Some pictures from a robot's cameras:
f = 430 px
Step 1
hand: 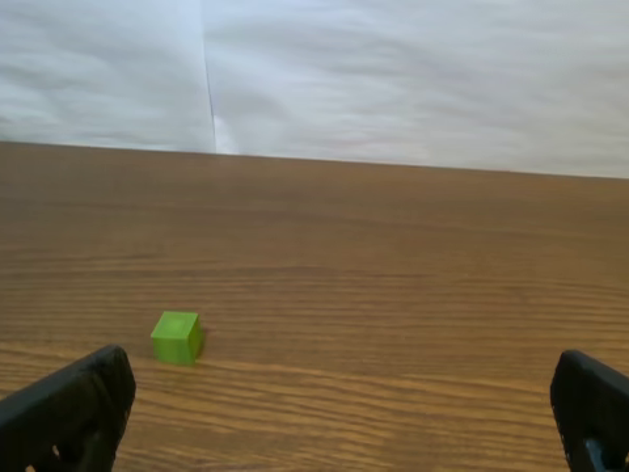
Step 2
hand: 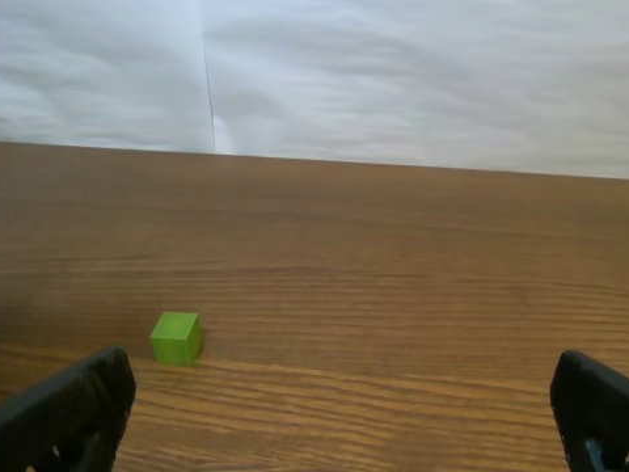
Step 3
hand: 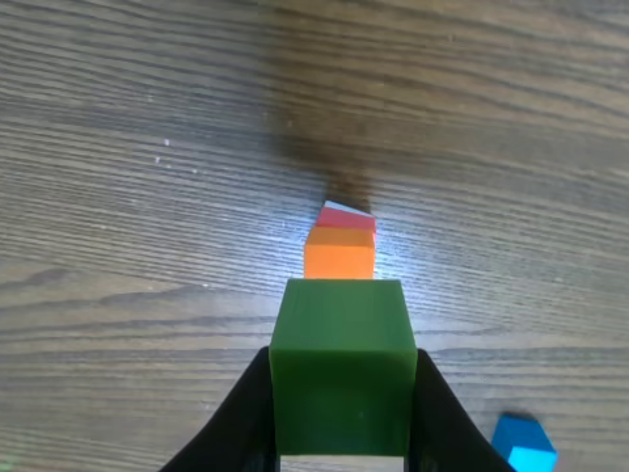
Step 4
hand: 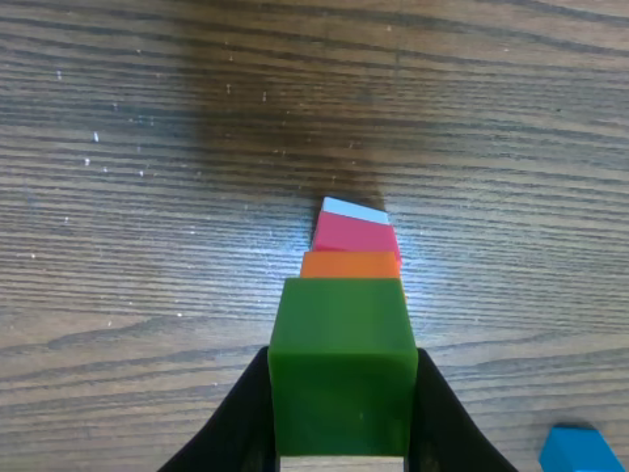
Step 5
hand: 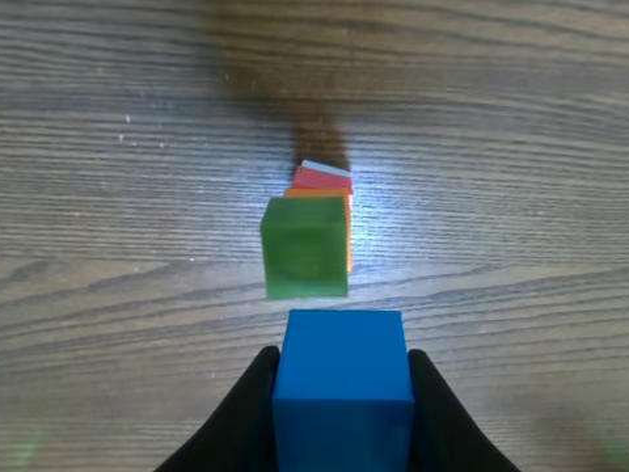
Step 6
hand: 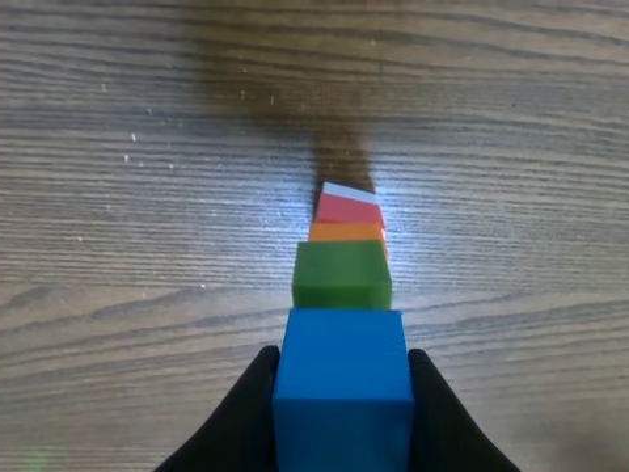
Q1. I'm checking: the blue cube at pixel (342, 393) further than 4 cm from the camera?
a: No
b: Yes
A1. b

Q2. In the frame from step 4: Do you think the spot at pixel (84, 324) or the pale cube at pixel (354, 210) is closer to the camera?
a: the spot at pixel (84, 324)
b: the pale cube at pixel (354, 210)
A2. b

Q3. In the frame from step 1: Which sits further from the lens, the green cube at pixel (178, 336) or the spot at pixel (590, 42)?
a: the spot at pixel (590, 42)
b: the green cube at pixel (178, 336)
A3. a

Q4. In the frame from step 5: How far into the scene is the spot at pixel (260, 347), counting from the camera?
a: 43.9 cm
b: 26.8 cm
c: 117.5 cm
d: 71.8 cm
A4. b

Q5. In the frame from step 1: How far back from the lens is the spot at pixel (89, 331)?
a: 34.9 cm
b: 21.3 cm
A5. a

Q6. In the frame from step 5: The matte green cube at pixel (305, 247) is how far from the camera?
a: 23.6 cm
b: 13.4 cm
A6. b

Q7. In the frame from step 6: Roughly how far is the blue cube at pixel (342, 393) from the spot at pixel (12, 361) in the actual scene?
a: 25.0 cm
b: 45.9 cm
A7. a

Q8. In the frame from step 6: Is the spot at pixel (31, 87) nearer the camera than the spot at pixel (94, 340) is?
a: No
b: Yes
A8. b

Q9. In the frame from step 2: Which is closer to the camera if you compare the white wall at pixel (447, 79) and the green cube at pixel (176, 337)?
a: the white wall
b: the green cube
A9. b

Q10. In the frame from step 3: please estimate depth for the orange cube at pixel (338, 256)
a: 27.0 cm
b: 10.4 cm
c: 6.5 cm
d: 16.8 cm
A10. d

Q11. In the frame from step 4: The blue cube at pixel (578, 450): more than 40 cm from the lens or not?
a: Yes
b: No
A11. b

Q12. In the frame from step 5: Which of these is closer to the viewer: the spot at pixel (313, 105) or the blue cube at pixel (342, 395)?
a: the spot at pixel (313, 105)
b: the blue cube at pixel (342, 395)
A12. b

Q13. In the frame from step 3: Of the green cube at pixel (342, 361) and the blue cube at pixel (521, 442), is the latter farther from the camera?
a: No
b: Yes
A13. b

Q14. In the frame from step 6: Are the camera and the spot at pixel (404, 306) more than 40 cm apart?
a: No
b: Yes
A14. a

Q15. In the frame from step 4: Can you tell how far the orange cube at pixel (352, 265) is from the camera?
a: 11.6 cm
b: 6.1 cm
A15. a

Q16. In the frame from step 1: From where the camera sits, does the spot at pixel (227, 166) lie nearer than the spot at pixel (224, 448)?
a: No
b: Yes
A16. a

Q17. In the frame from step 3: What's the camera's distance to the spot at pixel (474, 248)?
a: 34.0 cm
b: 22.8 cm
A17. b

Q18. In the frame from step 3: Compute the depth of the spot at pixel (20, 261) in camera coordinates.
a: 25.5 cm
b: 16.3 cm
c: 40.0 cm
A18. a

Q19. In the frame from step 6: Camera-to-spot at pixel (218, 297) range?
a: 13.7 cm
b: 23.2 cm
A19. b

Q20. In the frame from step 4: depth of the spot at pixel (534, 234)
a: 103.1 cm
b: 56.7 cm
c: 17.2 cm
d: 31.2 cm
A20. c

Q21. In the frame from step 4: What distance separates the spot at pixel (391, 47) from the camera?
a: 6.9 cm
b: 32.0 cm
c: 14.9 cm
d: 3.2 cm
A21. c

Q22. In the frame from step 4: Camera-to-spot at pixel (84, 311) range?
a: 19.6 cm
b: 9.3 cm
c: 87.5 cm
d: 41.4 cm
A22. a

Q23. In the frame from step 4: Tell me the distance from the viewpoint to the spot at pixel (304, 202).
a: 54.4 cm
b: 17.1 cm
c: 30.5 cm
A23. b

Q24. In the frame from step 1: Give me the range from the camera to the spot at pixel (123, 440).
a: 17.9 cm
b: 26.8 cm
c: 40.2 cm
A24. b

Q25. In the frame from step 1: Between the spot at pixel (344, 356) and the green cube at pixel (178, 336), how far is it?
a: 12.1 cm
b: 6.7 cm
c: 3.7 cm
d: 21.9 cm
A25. a

